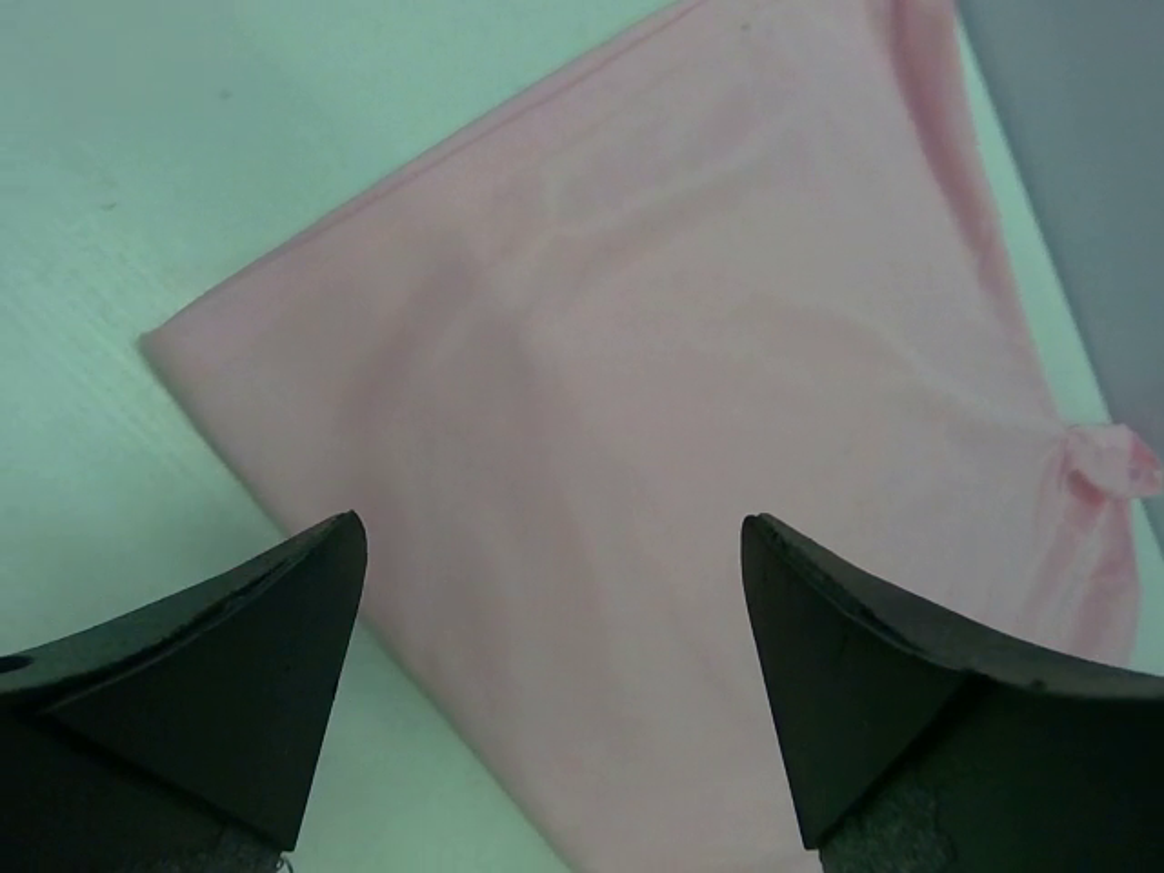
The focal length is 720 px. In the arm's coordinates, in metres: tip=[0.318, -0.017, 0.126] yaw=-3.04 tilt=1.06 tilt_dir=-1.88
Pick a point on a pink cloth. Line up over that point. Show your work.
Pink cloth: pixel (693, 291)
Where the gripper would land: (371, 503)
Offset right in the picture ≈ 0.145 m
Offset up in the picture ≈ 0.095 m
Picture right, in the arm's axes = (cos(yaw), sin(yaw)) = (cos(-3.04), sin(-3.04)) = (-0.995, -0.101)
Picture up, in the arm's axes = (-sin(yaw), cos(yaw)) = (0.101, -0.995)
Move = offset right * picture right + offset up * picture up = 0.145 * (-0.995, -0.101) + 0.095 * (0.101, -0.995) = (-0.135, -0.109) m
Target = tip + move = (0.318, -0.017) + (-0.135, -0.109) = (0.183, -0.126) m
Length of the move = sqrt((-0.135)^2 + (-0.109)^2) = 0.174 m
Lined up before moving (within 0.02 m)? 0.174 >= 0.02, so no
